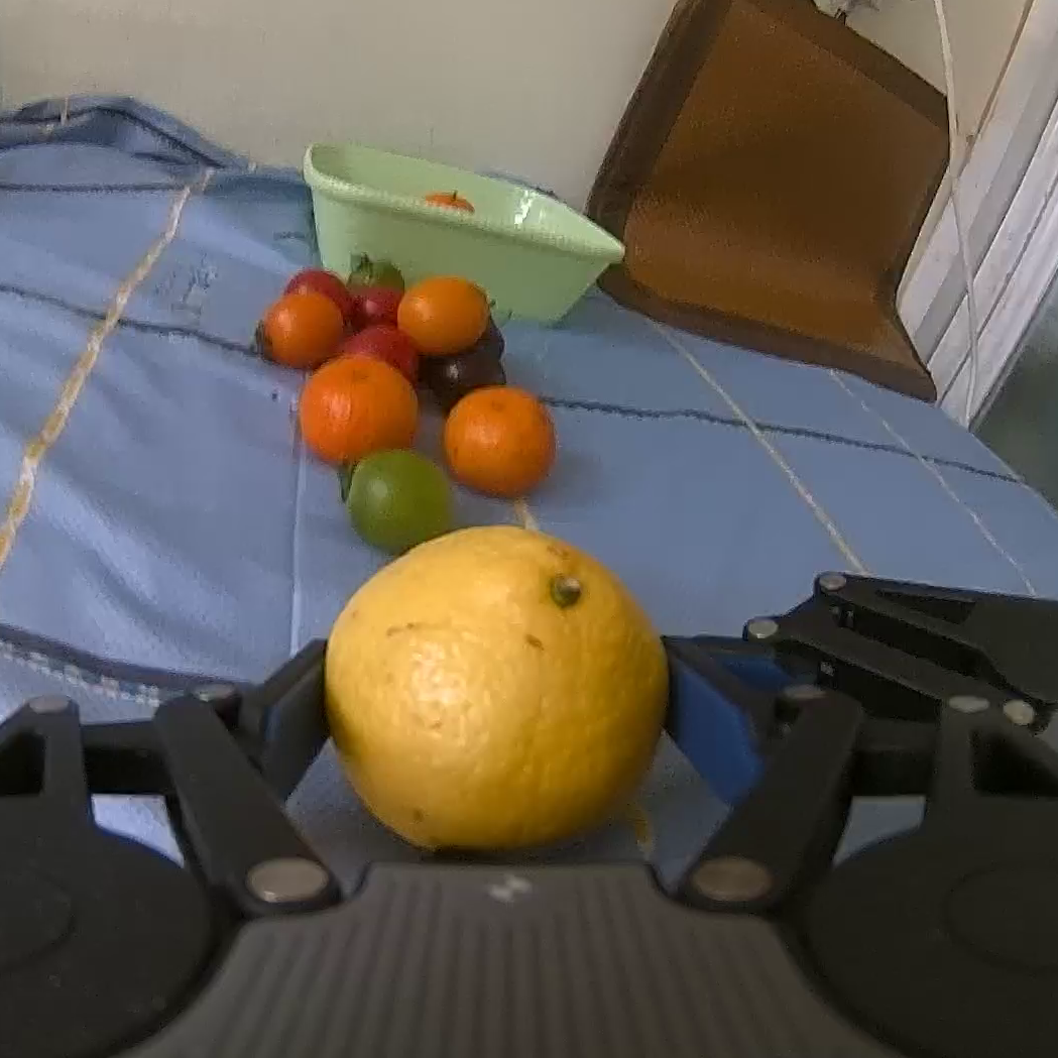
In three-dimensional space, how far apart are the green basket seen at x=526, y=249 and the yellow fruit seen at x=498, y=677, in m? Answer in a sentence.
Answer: The green basket seen at x=526, y=249 and the yellow fruit seen at x=498, y=677 are 0.292 m apart.
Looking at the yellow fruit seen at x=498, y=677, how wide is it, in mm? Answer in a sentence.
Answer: The yellow fruit seen at x=498, y=677 has a width of 59 mm.
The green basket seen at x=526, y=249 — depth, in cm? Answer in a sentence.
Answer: From where the picture was taken, the green basket seen at x=526, y=249 is about 36.4 cm away.
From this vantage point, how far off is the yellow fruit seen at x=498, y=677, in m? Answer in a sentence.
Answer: The distance from the camera to the yellow fruit seen at x=498, y=677 is 0.111 m.
